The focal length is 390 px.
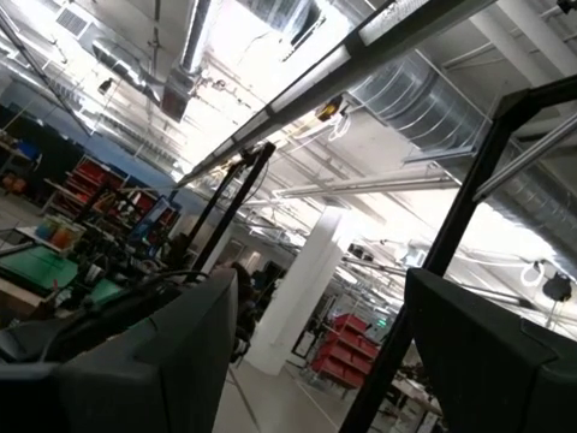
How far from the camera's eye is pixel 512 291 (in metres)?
4.211

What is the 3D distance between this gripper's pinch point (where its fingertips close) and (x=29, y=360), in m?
0.425

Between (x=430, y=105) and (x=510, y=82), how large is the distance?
1.497ft

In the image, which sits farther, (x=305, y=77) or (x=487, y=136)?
(x=305, y=77)

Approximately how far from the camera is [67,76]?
16.666ft

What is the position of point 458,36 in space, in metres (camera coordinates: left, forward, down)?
(-0.977, 2.222, -1.032)

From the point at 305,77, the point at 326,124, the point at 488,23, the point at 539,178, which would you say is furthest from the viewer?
the point at 326,124

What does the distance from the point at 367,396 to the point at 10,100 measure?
6.116 m

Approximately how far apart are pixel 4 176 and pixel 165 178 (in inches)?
82.11

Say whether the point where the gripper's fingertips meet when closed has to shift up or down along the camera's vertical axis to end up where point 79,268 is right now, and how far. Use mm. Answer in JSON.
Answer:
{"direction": "down", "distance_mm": 219}

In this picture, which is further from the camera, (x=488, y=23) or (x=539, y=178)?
(x=539, y=178)

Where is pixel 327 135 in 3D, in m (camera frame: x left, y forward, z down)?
(-0.391, 3.906, -0.811)

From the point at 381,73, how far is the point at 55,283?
2.076 m

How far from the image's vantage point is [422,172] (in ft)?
11.743

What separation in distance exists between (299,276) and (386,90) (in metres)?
3.083

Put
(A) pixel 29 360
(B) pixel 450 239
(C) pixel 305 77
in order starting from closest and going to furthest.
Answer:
(A) pixel 29 360, (B) pixel 450 239, (C) pixel 305 77

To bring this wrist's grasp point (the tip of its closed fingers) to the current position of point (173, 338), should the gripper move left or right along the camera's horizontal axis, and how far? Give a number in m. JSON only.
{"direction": "left", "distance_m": 0.030}

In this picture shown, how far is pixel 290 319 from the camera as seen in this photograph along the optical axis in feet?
16.486

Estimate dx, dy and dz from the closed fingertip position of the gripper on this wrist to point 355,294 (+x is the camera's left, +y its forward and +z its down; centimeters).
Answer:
(-96.8, 559.9, 111.9)

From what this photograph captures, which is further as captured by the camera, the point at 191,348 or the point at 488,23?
the point at 488,23

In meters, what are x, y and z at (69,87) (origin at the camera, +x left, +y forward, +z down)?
(2.881, 5.103, -1.697)

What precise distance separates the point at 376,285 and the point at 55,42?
534.1 centimetres

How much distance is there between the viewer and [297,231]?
580.5 cm

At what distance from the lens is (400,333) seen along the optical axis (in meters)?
0.696

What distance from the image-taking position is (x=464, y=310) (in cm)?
7.8

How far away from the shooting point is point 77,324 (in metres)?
0.456

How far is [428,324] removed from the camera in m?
0.092
